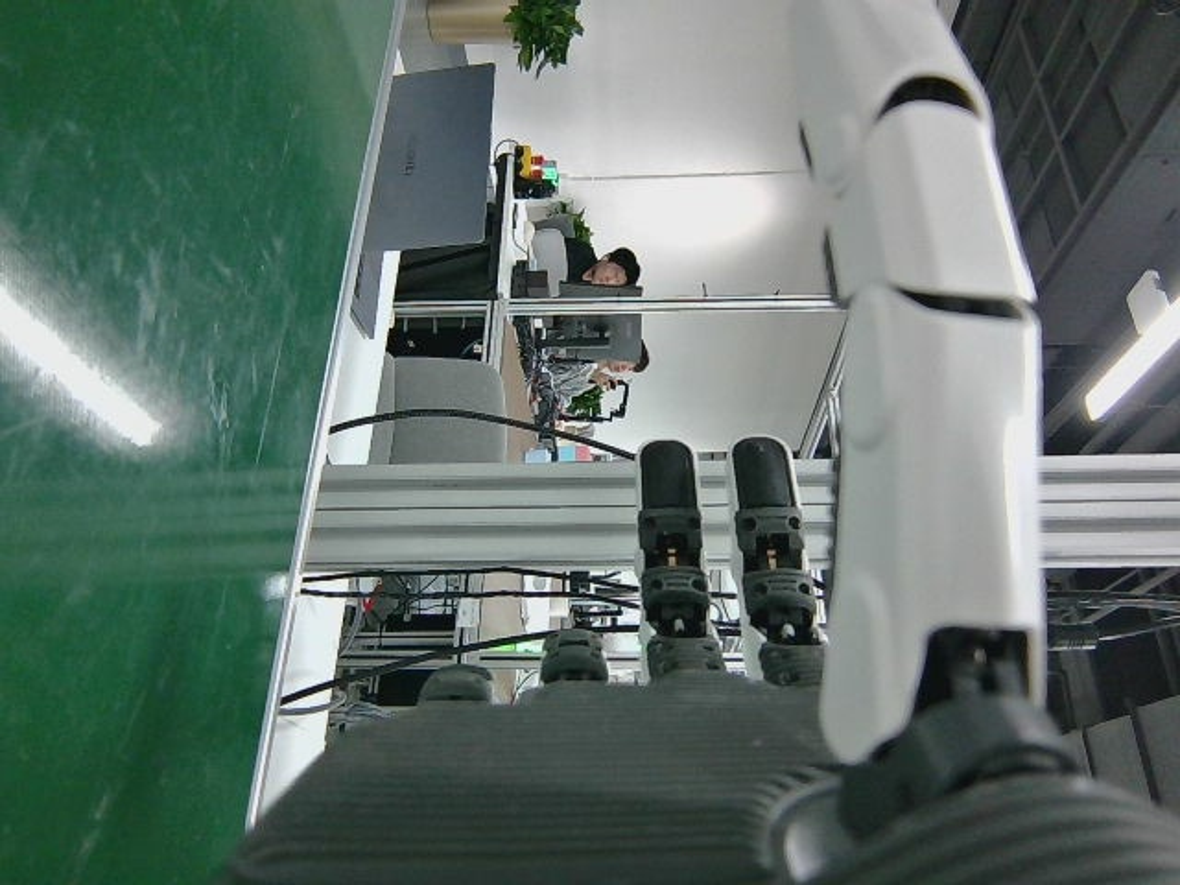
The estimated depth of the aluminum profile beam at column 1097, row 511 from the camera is 19.3 inches.
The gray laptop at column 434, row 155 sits 46.5 inches from the camera.
